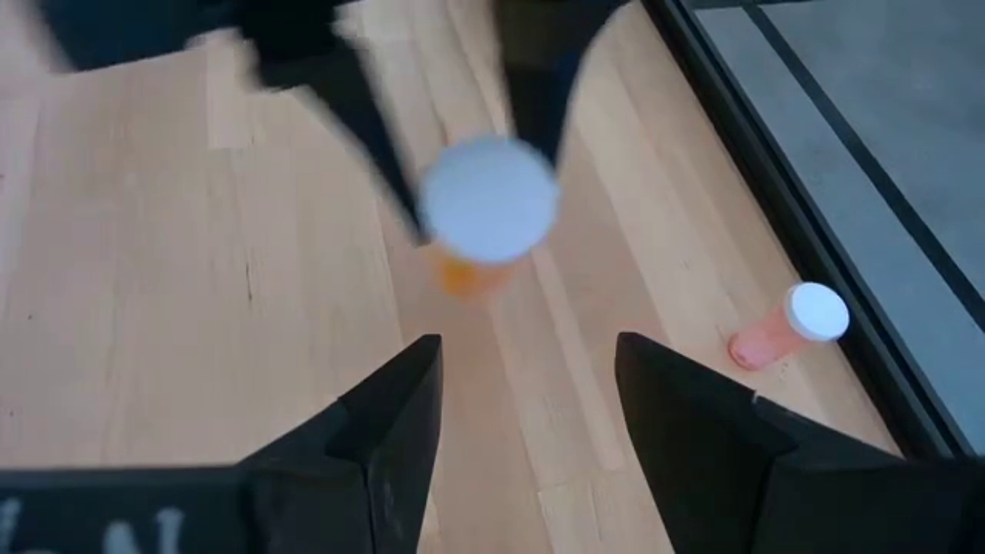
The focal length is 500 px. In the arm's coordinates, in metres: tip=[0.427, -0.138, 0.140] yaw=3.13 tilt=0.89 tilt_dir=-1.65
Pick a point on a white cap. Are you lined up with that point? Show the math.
White cap: at (490, 193)
Going straight down, the gripper lands at: (489, 471)
Offset right in the picture ≈ -0.010 m
Offset up in the picture ≈ 0.069 m
Picture right, in the arm's axes = (cos(yaw), sin(yaw)) = (cos(3.13), sin(3.13)) = (-1.000, 0.012)
Picture up, in the arm's axes = (-sin(yaw), cos(yaw)) = (-0.012, -1.000)
Move = offset right × picture right + offset up × picture up = -0.010 × (-1.000, 0.012) + 0.069 × (-0.012, -1.000) = (0.009, -0.069) m
New position = tip + move = (0.427, -0.138) + (0.009, -0.069) = (0.436, -0.207) m
Length of the move = √(0.009² + (-0.069)²) = 0.070 m
Lined up (within 0.02 m)? 0.070 ≥ 0.02, so no
